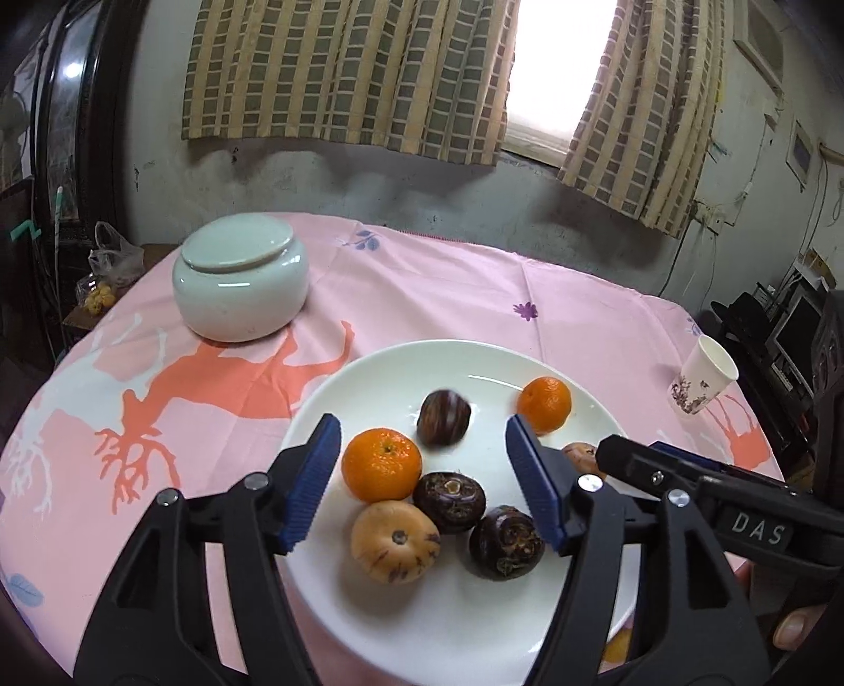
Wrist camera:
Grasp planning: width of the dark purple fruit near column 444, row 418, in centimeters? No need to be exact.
3 cm
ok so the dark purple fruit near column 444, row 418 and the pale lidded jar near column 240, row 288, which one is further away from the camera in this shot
the pale lidded jar
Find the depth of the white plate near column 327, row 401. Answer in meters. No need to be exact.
0.20 m
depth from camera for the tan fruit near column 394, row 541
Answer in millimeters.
133 mm
